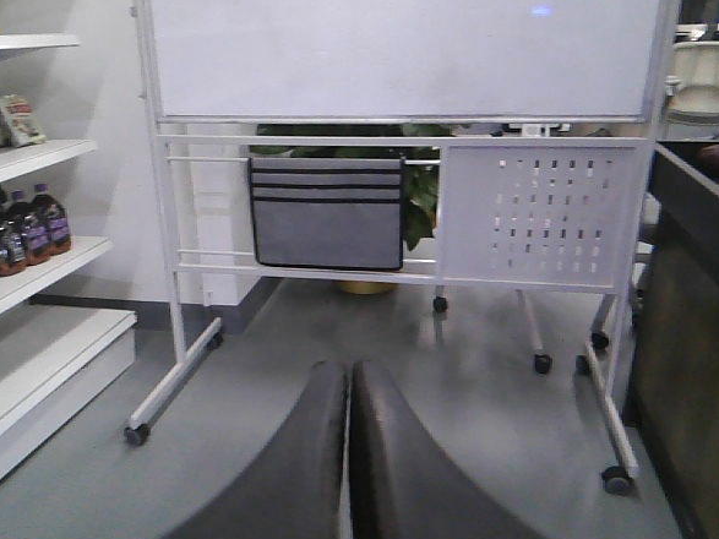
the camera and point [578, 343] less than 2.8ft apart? Nope.
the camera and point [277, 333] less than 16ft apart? Yep.
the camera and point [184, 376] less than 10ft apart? Yep.
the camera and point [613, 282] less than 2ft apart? Nope.
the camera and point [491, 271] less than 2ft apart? Nope.
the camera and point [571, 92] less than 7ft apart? Yep.
